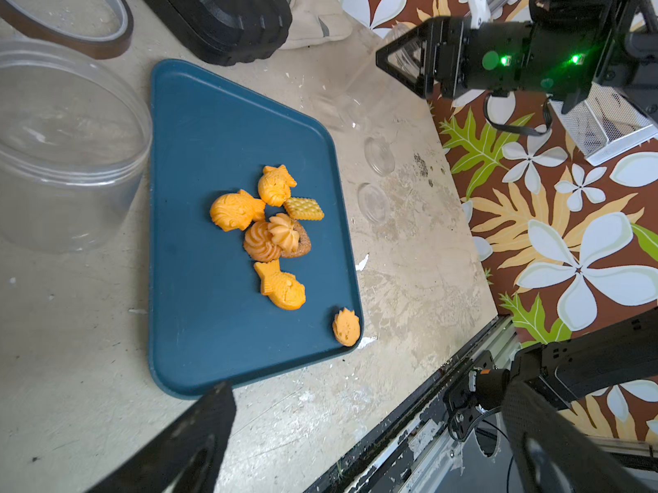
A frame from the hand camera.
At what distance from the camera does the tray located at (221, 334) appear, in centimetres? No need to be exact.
25 centimetres
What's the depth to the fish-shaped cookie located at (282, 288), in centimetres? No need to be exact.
28 centimetres
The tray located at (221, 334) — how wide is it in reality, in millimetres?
220 millimetres
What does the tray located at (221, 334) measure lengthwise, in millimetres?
308 millimetres
